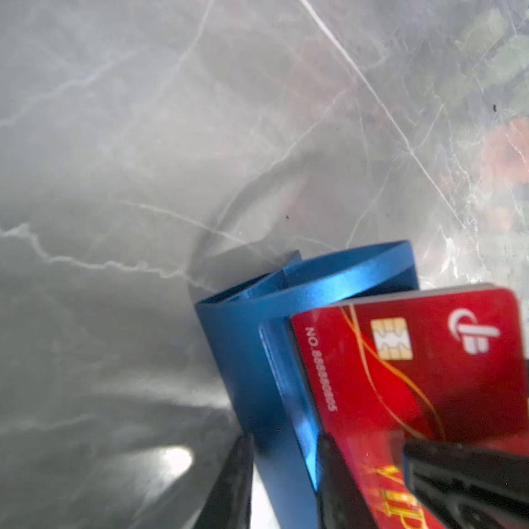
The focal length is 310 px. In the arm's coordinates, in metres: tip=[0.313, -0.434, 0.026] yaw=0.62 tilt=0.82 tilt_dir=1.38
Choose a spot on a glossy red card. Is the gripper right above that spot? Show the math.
Glossy red card: pixel (411, 380)
Spot straight below the gripper: (283, 452)
Offset right in the picture: about 0.012 m
Offset up in the picture: about 0.026 m
Picture right, in the arm's axes = (cos(yaw), sin(yaw)) = (cos(0.62), sin(0.62)) = (0.814, 0.581)
Picture up, in the arm's axes = (-sin(yaw), cos(yaw)) = (-0.581, 0.814)
Move = offset right * picture right + offset up * picture up = 0.012 * (0.814, 0.581) + 0.026 * (-0.581, 0.814) = (-0.005, 0.028) m
Target = tip + move = (0.313, -0.434) + (-0.005, 0.028) = (0.308, -0.406) m
Distance to move = sqrt((-0.005)^2 + 0.028^2) = 0.028 m
Lined up (within 0.02 m)? 0.028 >= 0.02, so no
